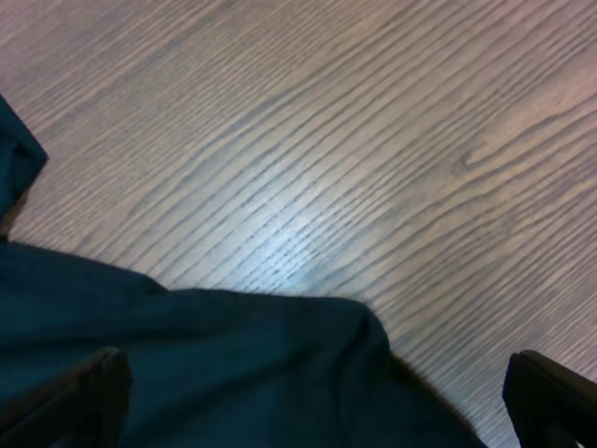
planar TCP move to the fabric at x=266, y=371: Left: 1.3 inches / down: 5.0 inches.
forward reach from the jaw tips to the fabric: 5.0 inches.
